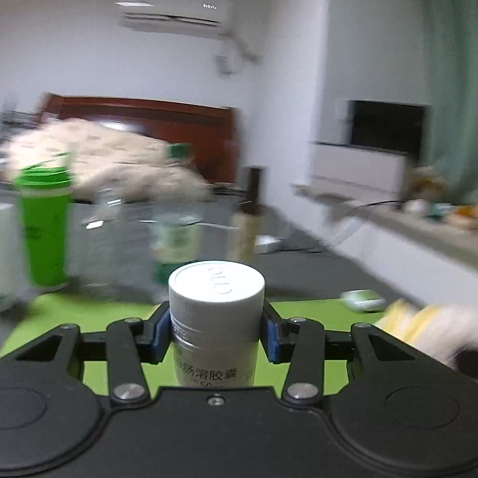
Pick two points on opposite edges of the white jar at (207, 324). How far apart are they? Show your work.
Real span ≈ 3.6 cm
Endpoints: (171, 324), (260, 324)
Apparent span = 260 - 171 = 89 px
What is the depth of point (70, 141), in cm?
115.8
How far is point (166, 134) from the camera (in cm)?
194.7
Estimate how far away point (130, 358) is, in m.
0.074
